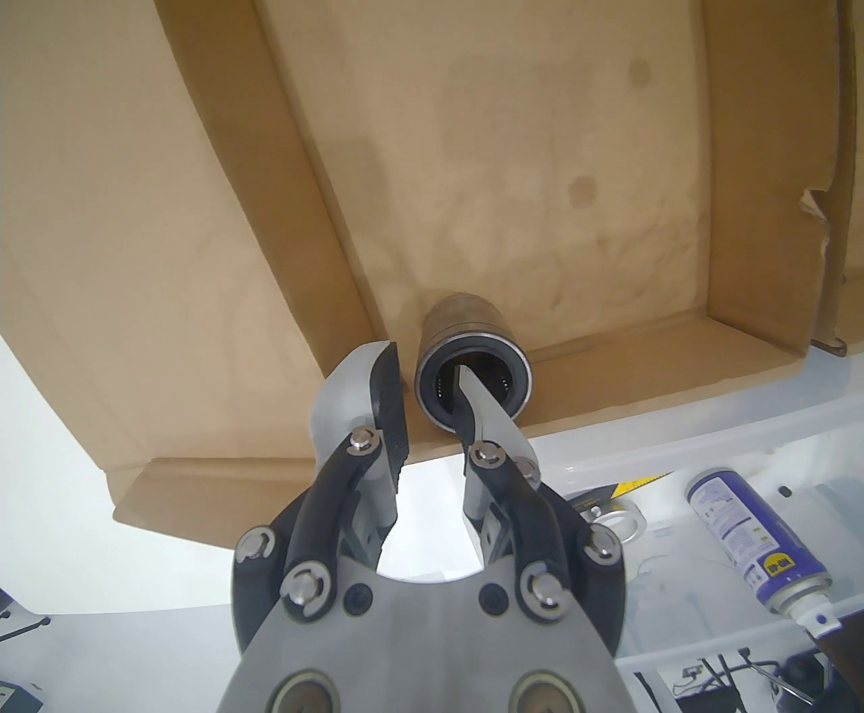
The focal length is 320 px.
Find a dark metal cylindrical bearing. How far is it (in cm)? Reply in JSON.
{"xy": [463, 330], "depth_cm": 13.1}
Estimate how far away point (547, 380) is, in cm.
18.6
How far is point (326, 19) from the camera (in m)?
0.14
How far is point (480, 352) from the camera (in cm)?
13.9
